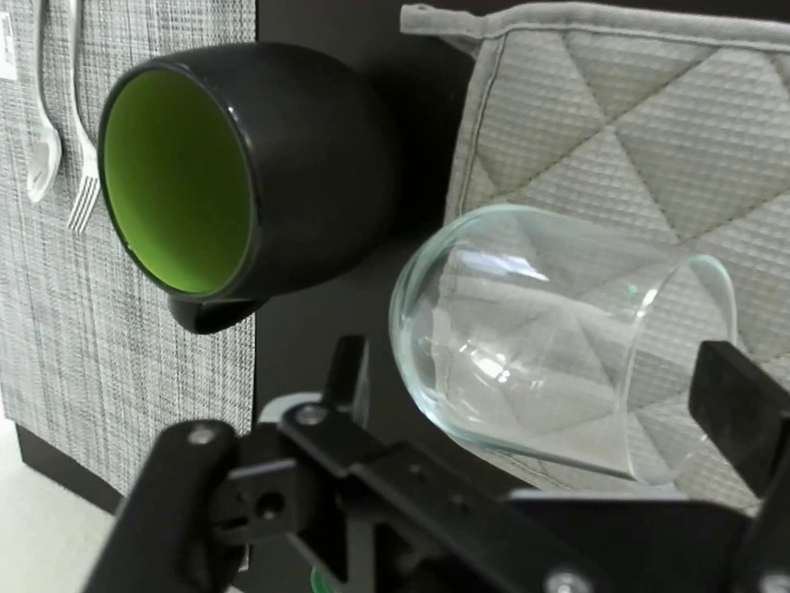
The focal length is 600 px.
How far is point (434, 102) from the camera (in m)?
0.272
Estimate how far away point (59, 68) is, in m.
0.410
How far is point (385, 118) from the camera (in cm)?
25.7
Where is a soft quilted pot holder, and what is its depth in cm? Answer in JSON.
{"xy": [770, 165], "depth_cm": 20.8}
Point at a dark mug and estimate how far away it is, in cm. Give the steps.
Pixel: (326, 165)
Edge pixels: (115, 227), (381, 102)
Size in pixels = √((381 - 115)² + (227 - 102)²) = 294 px
Actual size ≈ 12.0 cm
Depth = focal length × actual size / size in pixels = 600 × 12.0 / 294 = 24.5 cm
